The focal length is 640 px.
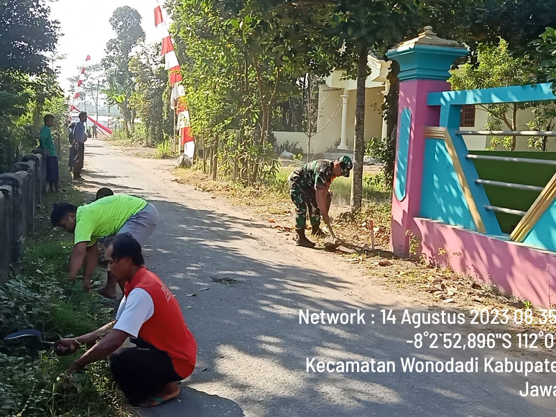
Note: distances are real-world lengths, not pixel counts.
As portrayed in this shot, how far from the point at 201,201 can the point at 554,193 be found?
835 cm

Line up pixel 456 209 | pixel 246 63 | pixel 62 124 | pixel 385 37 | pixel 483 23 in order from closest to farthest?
pixel 456 209
pixel 385 37
pixel 483 23
pixel 246 63
pixel 62 124

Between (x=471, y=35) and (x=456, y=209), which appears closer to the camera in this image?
(x=456, y=209)

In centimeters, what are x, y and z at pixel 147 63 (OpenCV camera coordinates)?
(-733, -814, 3593)

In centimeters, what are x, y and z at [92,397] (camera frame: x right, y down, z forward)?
(-109, 110, 374)

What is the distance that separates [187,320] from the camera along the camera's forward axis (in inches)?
216

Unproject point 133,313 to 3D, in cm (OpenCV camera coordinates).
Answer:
(-83, 61, 370)

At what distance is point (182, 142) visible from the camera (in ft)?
69.3

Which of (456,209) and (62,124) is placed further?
(62,124)

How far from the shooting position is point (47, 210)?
10.4 meters

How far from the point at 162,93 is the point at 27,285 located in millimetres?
28570

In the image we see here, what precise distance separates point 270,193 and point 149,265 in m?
6.35

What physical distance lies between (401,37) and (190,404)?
6705 mm

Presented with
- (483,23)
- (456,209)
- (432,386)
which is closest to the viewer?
(432,386)

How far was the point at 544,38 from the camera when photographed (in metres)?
8.12

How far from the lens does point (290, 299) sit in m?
6.18

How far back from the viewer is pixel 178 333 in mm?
3939

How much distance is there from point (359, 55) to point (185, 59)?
59.0 ft

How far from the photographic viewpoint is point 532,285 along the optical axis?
5.91 metres

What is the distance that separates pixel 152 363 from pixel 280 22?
7.23 meters

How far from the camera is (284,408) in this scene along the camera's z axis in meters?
3.91

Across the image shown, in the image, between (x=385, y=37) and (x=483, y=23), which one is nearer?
(x=385, y=37)

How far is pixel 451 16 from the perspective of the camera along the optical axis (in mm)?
9994
